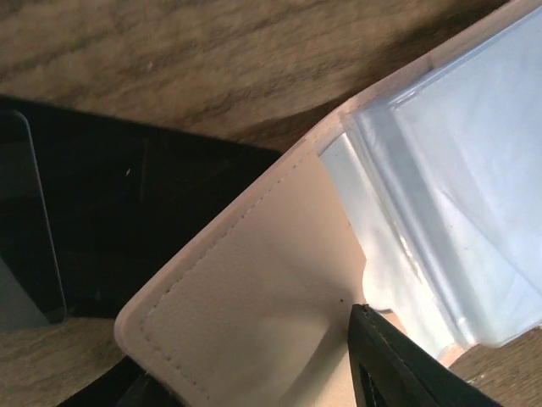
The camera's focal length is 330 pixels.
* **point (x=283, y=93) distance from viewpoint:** 9 centimeters.
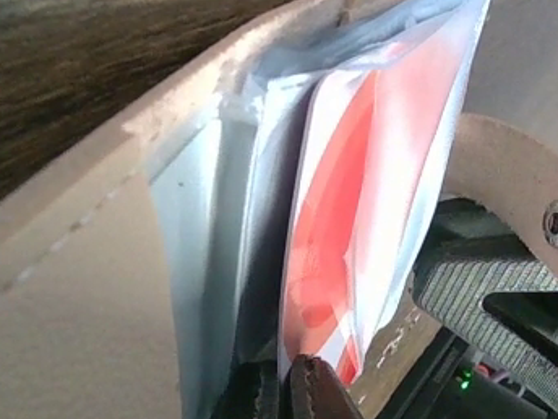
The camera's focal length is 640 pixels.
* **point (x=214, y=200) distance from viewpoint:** 7 centimeters.
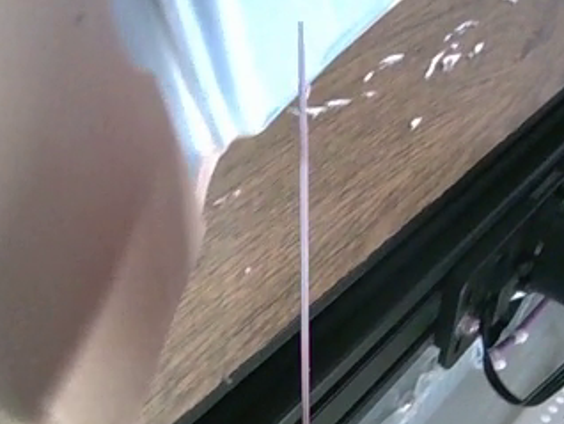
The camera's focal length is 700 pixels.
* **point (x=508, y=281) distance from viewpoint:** 37 centimeters.
